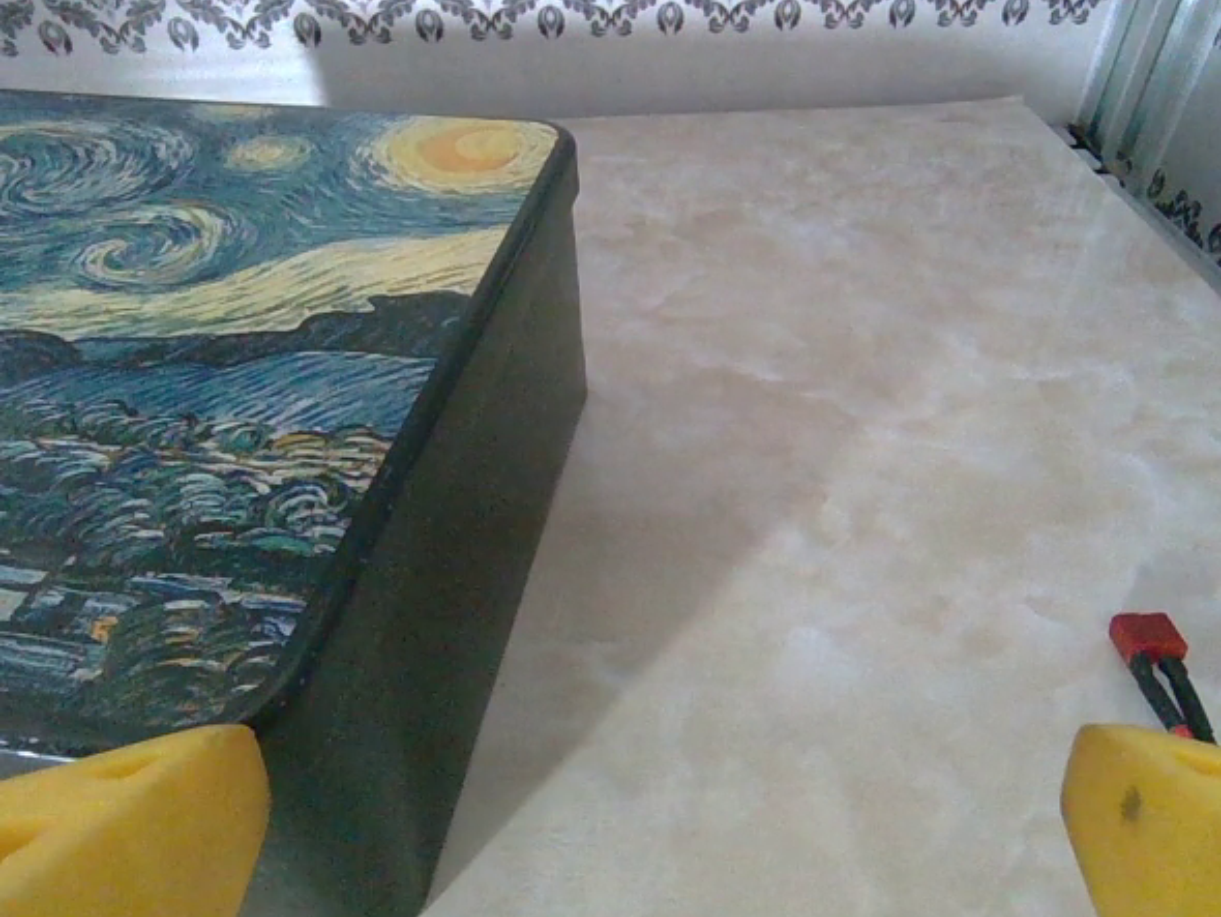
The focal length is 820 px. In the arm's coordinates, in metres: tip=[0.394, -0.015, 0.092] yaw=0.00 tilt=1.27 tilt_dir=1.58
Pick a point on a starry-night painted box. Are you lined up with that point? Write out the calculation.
Starry-night painted box: at (292, 357)
Where the gripper would land if it went straight down: below the picture
Gap right in the picture ≈ -0.065 m
Gap up in the picture ≈ 0.072 m
Picture right, in the arm's axes = (cos(yaw), sin(yaw)) = (cos(0.00), sin(0.00)) = (1.000, 0.000)
Picture up, in the arm's axes = (-sin(yaw), cos(yaw)) = (0.000, 1.000)
Move = gap right × picture right + gap up × picture up = -0.065 × (1.000, 0.000) + 0.072 × (0.000, 1.000) = (-0.065, 0.072) m
Target = tip + move = (0.394, -0.015) + (-0.065, 0.072) = (0.329, 0.057) m
Length of the move = √((-0.065)² + 0.072²) = 0.097 m
Lined up (within 0.02 m)? 0.097 ≥ 0.02, so no
